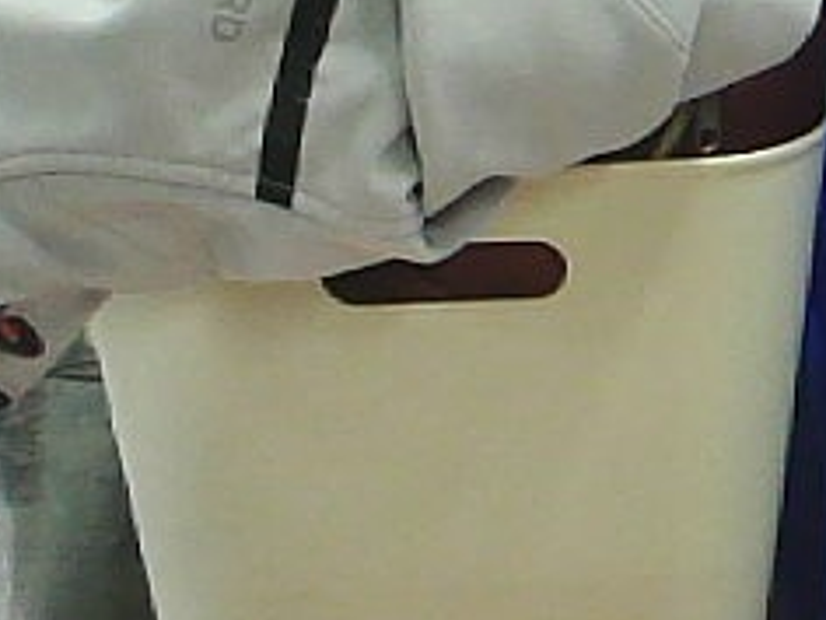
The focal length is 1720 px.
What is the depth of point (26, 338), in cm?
47.4
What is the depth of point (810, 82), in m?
0.573
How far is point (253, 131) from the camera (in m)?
0.429
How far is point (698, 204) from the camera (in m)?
0.541
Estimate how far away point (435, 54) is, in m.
0.419
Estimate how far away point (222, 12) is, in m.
0.415
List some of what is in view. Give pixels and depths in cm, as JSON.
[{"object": "cream plastic basket", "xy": [596, 478], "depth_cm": 58.6}]
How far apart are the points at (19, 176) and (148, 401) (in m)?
0.143
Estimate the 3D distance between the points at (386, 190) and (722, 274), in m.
0.152
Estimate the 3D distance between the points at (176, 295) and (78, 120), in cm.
12.0
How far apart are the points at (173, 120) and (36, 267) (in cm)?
6.1
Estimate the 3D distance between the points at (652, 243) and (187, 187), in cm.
16.4
